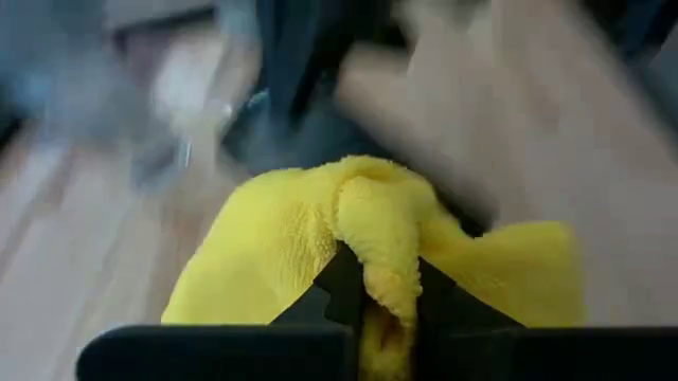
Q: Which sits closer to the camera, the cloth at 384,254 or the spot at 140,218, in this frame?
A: Looks like the cloth at 384,254.
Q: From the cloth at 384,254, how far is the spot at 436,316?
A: Roughly 0.8 inches.
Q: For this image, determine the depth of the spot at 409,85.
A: Roughly 14.8 inches.
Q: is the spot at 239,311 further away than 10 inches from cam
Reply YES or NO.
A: NO
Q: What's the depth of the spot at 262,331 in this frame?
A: Approximately 1.4 inches.
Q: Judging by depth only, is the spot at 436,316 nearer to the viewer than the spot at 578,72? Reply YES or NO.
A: YES
